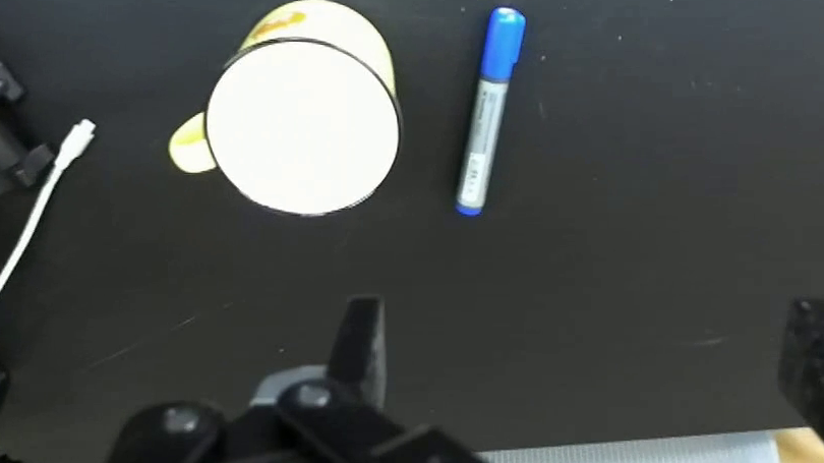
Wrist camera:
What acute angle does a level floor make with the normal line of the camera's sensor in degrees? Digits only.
57
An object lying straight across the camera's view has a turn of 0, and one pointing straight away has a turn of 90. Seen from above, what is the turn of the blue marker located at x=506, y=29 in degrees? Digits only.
81
